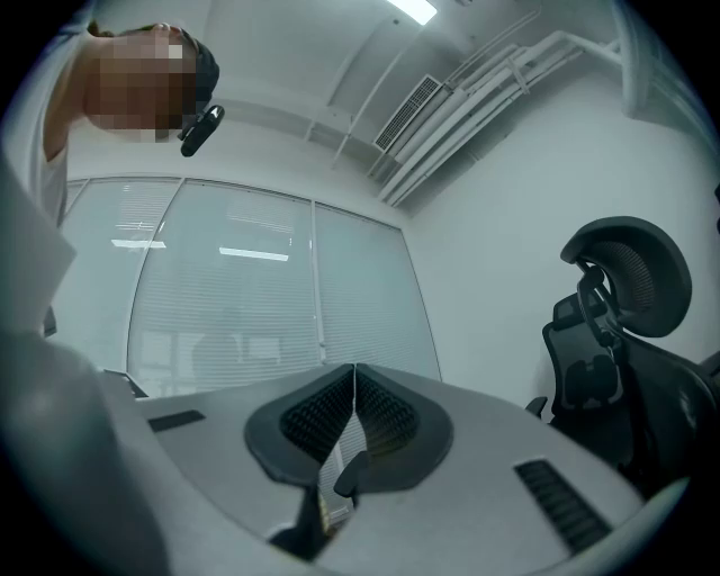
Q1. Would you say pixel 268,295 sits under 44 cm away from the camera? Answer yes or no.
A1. No.

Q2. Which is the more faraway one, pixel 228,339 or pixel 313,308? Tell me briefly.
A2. Out of pixel 228,339 and pixel 313,308, the one further from the camera is pixel 313,308.

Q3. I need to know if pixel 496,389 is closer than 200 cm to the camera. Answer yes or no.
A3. Yes.

